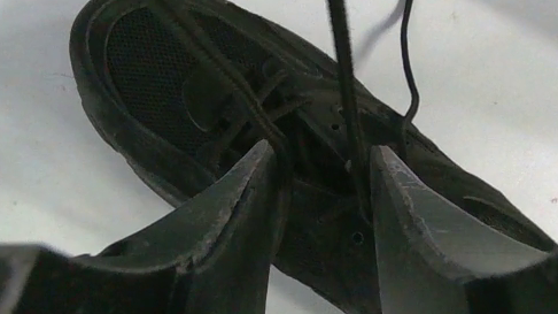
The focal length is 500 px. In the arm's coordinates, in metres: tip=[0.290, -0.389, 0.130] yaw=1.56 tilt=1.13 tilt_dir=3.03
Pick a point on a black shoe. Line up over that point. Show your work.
Black shoe: at (167, 117)
Spot straight below the gripper: (298, 168)
Error right in the picture ≈ -0.050 m
Error up in the picture ≈ 0.021 m
Picture right, in the arm's axes = (cos(yaw), sin(yaw)) = (cos(1.56), sin(1.56)) = (0.011, 1.000)
Picture up, in the arm's axes = (-sin(yaw), cos(yaw)) = (-1.000, 0.011)
Move = error right × picture right + error up × picture up = -0.050 × (0.011, 1.000) + 0.021 × (-1.000, 0.011) = (-0.022, -0.050) m
New position = tip + move = (0.290, -0.389) + (-0.022, -0.050) = (0.268, -0.439) m
Distance to move = √((-0.022)² + (-0.050)²) = 0.055 m
Lined up before moving (within 0.02 m)? 0.055 ≥ 0.02, so no
